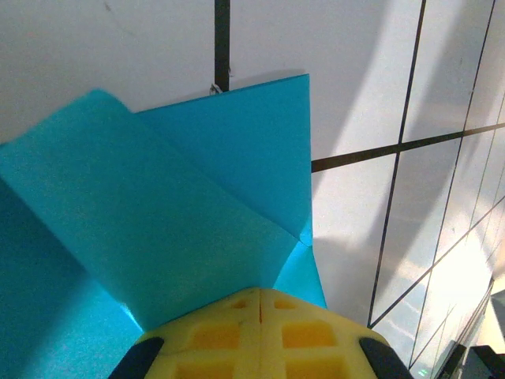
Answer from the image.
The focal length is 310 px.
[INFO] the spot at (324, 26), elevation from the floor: 0 mm.
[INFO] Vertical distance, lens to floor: 57 mm.
